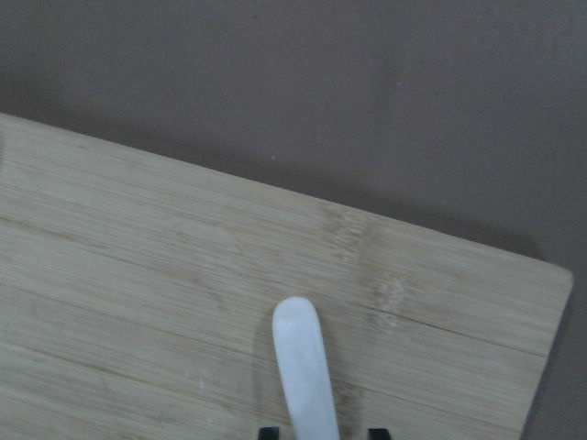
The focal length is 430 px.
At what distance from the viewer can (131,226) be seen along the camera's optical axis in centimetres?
16.4

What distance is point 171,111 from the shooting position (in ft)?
0.569

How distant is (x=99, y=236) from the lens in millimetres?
165

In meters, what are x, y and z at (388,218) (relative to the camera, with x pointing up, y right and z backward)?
(0.001, 0.036, -0.162)

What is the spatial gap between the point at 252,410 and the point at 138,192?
0.097 metres

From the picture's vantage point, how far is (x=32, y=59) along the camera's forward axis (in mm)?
173

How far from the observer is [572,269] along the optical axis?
0.174 meters

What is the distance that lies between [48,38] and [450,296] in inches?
7.49

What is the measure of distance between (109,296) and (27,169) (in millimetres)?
58

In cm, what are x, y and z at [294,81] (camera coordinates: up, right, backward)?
(5.7, 0.0, -17.1)

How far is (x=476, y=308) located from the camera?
0.536 ft

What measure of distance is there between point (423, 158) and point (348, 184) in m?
0.032

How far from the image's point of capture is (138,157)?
6.38 inches

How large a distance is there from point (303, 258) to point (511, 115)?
10.1cm

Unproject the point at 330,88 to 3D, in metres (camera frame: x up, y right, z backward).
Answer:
(0.054, 0.015, -0.171)

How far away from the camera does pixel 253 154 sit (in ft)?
0.571

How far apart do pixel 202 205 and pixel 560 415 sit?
0.173 m

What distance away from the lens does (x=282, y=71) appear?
171 millimetres
